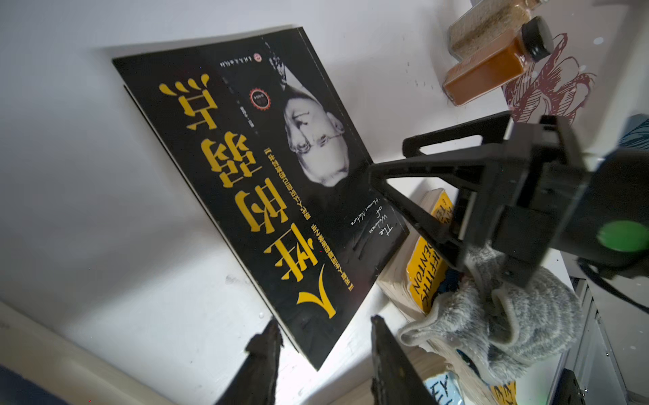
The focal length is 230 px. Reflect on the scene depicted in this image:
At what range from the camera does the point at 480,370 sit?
0.637 ft

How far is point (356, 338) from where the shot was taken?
0.201 m

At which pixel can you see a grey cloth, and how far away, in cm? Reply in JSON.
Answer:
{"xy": [492, 316], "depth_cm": 20.5}

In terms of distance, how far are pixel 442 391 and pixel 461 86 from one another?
335 millimetres

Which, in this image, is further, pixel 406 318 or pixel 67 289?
pixel 406 318

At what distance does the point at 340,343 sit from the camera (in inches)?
7.57

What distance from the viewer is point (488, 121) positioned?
163mm

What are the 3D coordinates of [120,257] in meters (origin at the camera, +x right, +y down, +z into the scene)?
(-0.114, 0.031, 0.128)

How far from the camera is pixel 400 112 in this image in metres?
0.272

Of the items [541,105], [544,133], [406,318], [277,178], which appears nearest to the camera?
[544,133]

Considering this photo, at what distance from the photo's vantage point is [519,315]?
7.33 inches

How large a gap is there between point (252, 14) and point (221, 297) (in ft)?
0.706

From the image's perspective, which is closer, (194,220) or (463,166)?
(463,166)

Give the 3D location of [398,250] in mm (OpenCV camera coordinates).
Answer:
(74, 48, 225)

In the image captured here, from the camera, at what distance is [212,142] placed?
0.150 metres

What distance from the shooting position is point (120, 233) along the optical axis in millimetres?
129

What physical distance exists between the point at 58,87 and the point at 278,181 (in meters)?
0.132

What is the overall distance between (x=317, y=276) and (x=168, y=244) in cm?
10.2
